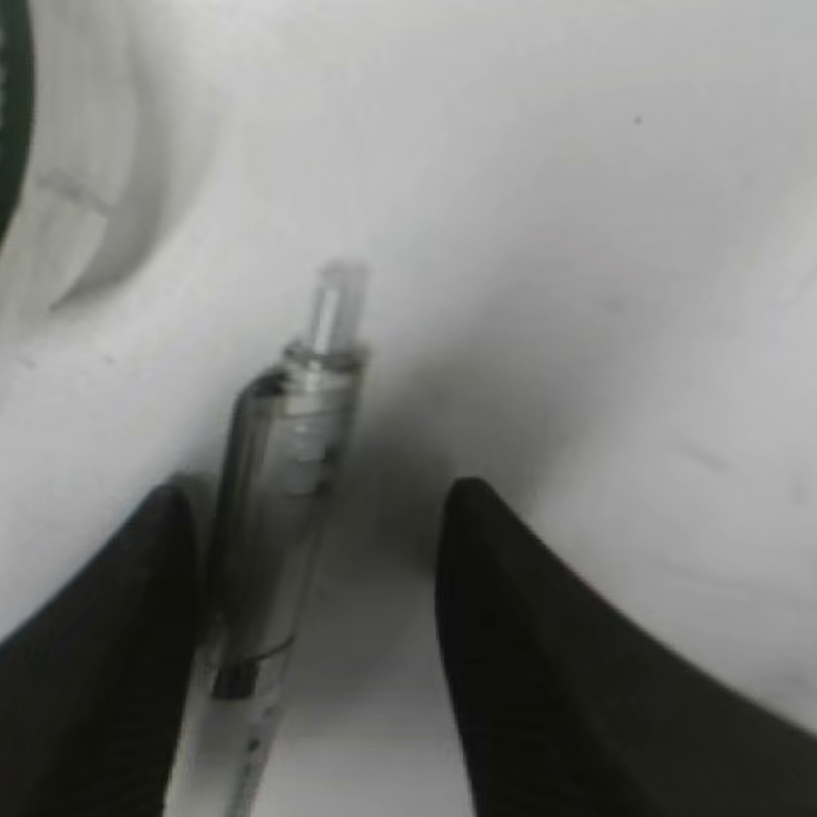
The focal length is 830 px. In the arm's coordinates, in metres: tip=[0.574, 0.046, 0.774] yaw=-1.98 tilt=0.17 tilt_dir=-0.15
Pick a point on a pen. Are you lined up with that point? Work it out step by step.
Pen: at (283, 511)
Spot straight below the gripper: (320, 552)
Error right in the image: about -0.004 m
Error up in the image: about 0.012 m
Image right, in the arm's axes = (cos(yaw), sin(yaw)) = (cos(-1.98), sin(-1.98)) = (-0.398, -0.917)
Image up, in the arm's axes = (-sin(yaw), cos(yaw)) = (0.917, -0.398)
Move = error right * image right + error up * image up = -0.004 * (-0.398, -0.917) + 0.012 * (0.917, -0.398) = (0.013, -0.001) m
New position = tip + move = (0.574, 0.046) + (0.013, -0.001) = (0.587, 0.045) m
Length of the move = sqrt(0.013^2 + (-0.001)^2) = 0.013 m
Lined up (within 0.02 m)? 0.013 < 0.02, so yes
